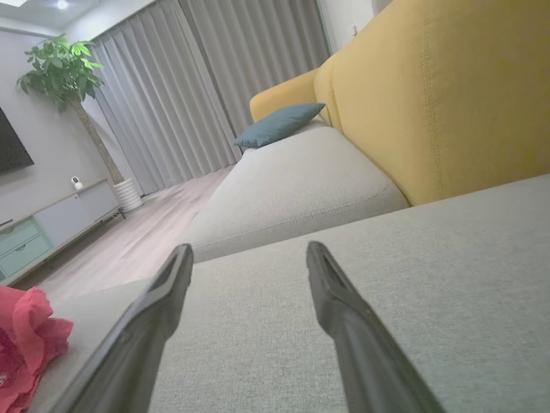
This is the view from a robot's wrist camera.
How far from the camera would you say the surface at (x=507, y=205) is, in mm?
Looks like 339 mm.

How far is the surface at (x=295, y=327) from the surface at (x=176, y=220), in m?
About 2.139 m.

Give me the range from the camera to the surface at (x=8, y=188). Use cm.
220.9 cm.

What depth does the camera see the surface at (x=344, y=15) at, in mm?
That's 2214 mm.

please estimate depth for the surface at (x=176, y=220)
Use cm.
The surface at (x=176, y=220) sits about 222.5 cm away.

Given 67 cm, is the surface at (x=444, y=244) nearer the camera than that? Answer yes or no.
yes

